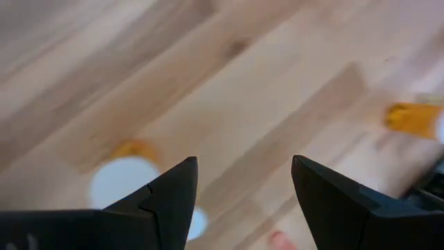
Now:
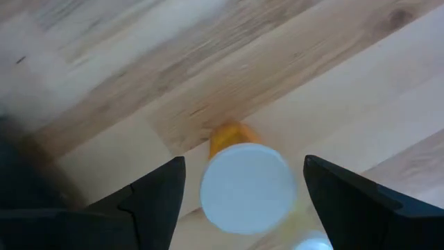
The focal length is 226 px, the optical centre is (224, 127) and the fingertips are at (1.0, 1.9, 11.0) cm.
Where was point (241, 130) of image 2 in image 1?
[135, 145]
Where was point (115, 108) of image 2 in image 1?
[21, 141]
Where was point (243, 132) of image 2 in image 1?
[137, 146]
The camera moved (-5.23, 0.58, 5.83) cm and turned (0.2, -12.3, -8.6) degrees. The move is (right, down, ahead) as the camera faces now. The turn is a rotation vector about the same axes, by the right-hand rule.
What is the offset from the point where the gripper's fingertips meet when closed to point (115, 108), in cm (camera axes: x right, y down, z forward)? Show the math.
Match in image 1: (21, 141)
Lens distortion: small, but the point shifts too little to triangulate reliably
Estimated depth ≈ 16.4 cm
Right of the camera = (x - centre x) * depth / focal length = (115 - 224) * 16.4 / 226 = -7.9 cm
Down from the camera = (y - centre y) * depth / focal length = (108 - 127) * 16.4 / 226 = -1.4 cm
From the fingertips = (right, down, depth) - fingertips = (-7.9, -1.4, 16.4) - (1.0, 1.9, 11.0) = (-8.9, -3.3, 5.4) cm
Would the fingertips close on that exact spot? no
